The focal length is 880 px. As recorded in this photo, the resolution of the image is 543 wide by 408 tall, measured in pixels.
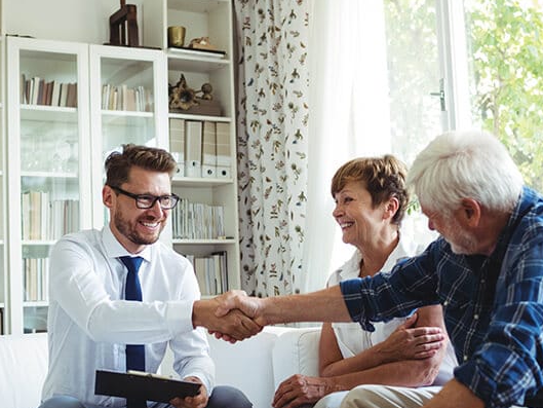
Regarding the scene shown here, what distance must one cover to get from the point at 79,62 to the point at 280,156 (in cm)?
113

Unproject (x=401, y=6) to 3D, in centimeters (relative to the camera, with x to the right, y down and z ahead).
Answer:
(63, -96, 424)

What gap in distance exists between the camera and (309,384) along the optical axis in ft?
8.10

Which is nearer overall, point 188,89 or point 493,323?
point 493,323

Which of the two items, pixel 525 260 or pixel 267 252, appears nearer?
pixel 525 260

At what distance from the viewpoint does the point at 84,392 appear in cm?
239

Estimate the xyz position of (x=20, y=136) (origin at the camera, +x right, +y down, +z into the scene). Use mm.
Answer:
(-1223, -330, 4364)

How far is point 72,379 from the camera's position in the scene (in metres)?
2.39

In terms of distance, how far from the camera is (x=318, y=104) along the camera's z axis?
13.8 ft

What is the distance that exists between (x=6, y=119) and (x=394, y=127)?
189 centimetres

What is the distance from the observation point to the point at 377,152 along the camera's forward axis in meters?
4.29

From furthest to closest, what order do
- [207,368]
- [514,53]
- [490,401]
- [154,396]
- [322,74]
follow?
[322,74] → [514,53] → [207,368] → [154,396] → [490,401]

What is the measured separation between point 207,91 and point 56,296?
8.92ft

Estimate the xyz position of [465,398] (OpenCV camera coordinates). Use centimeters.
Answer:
(34, 34, 151)

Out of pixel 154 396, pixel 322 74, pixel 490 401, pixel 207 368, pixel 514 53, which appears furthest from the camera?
pixel 322 74

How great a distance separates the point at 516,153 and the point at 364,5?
1.36m

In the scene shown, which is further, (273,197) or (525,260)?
(273,197)

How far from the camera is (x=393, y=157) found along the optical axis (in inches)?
104

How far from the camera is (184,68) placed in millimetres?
5053

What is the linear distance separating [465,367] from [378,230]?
1052mm

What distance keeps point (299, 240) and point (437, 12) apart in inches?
51.6

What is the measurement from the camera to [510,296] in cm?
155

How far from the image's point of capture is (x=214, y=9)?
517cm
